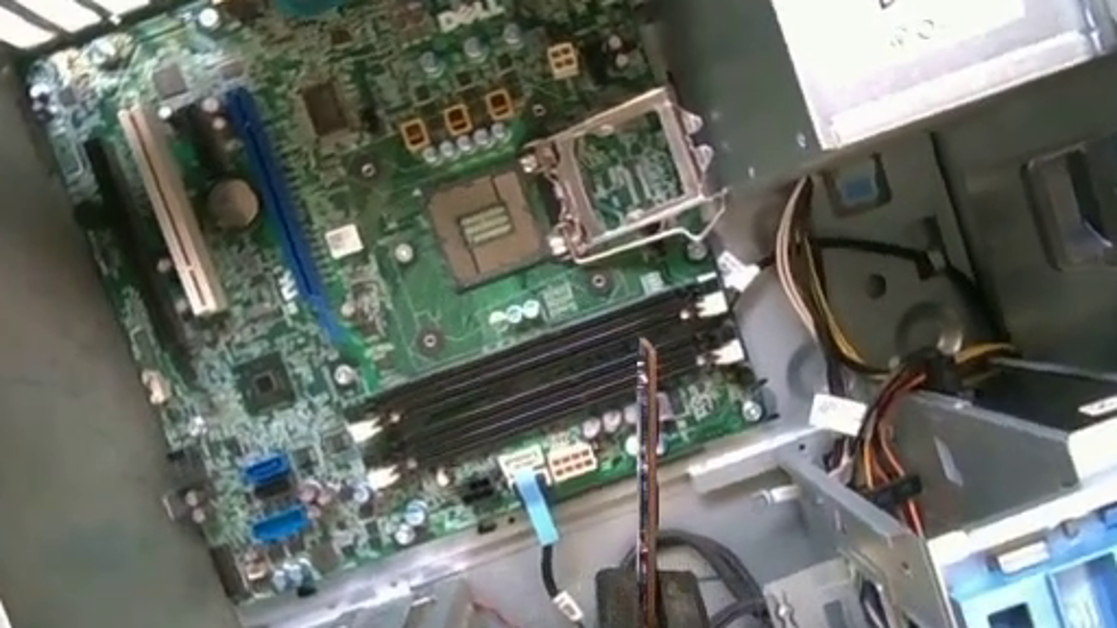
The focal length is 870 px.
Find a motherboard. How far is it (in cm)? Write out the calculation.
Pixel: (382, 308)
Edge pixels: (129, 337), (692, 150)
Apparent span = √((692 - 129)² + (337 - 150)²) = 593 px
True span ≈ 24.5 cm
Depth = focal length · true span / apparent span = 870 · 24.5 / 593 = 35.9 cm
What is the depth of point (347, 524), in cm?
36.9
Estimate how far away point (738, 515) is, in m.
0.386
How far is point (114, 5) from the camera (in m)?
0.338
